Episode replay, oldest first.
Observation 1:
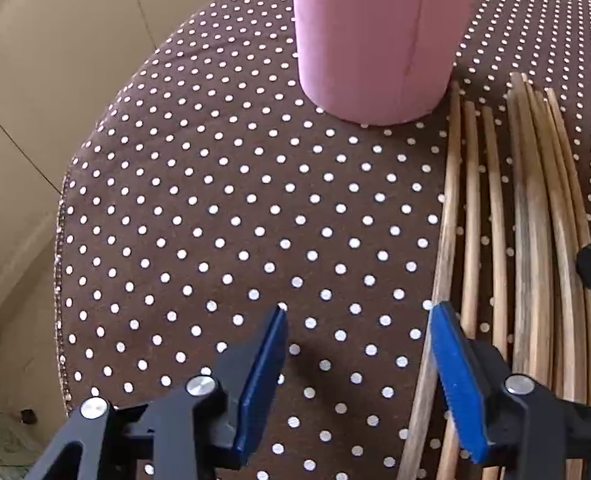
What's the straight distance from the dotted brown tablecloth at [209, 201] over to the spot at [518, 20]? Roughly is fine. 253 millimeters
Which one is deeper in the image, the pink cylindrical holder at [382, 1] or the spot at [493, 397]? the pink cylindrical holder at [382, 1]
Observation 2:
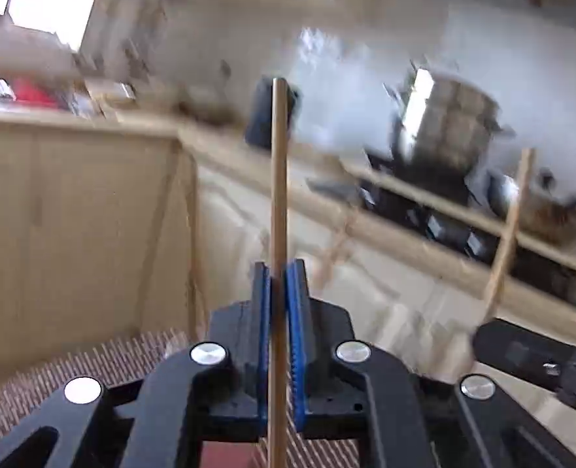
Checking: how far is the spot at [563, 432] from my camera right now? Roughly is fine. 635 millimeters
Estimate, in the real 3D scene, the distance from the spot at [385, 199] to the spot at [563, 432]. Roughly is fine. 748 millimeters
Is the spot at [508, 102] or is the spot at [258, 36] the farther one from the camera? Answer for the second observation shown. the spot at [258, 36]
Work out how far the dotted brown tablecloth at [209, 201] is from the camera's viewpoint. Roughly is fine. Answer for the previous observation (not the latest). 162 millimeters
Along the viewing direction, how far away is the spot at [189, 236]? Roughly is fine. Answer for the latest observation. 1149 millimeters
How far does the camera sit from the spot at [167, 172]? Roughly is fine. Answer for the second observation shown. 1149 millimeters
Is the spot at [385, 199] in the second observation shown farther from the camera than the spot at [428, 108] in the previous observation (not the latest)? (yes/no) yes
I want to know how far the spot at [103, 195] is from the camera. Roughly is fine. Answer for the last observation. 1002 millimeters
